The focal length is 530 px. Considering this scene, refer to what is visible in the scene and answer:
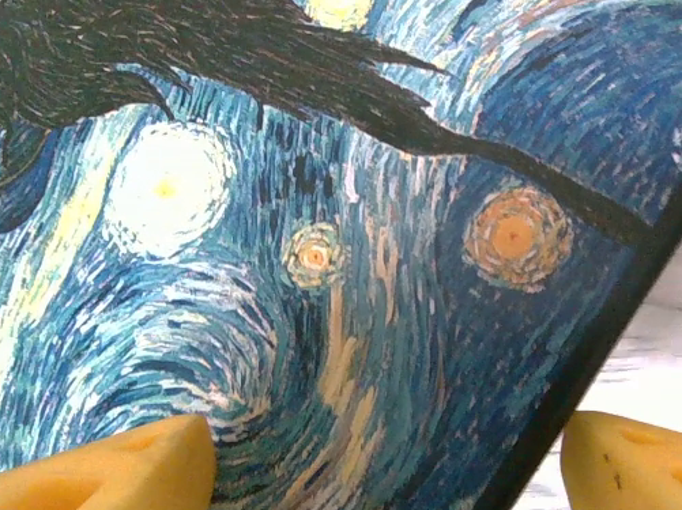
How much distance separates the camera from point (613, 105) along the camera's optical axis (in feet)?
0.263

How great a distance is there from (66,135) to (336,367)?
82 millimetres

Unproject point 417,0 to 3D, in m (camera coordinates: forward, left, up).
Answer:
(0.096, -0.014, 0.047)

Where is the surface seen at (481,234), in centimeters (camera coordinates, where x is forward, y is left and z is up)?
(8.4, -2.2, 0.3)

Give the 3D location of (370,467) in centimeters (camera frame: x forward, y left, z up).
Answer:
(8.2, -0.5, -3.2)

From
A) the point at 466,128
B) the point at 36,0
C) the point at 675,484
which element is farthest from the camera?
the point at 36,0

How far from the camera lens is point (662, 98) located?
0.078 meters

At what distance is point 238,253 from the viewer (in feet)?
0.323

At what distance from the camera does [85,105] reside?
12.0cm

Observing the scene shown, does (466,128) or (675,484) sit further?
(466,128)

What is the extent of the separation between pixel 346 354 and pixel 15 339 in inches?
2.83

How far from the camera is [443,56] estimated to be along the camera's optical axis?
0.092m

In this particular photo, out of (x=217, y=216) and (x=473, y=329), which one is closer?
(x=473, y=329)

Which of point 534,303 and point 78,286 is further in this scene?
point 78,286

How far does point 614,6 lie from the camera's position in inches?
3.28

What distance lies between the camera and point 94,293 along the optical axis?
0.109 metres

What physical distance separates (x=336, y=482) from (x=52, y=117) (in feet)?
0.330

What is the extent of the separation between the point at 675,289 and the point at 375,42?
11.6 centimetres

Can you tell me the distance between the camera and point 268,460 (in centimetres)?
8.8

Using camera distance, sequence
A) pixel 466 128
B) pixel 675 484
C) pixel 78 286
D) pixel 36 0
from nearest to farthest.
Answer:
pixel 675 484
pixel 466 128
pixel 78 286
pixel 36 0

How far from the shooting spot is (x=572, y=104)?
8.3 cm
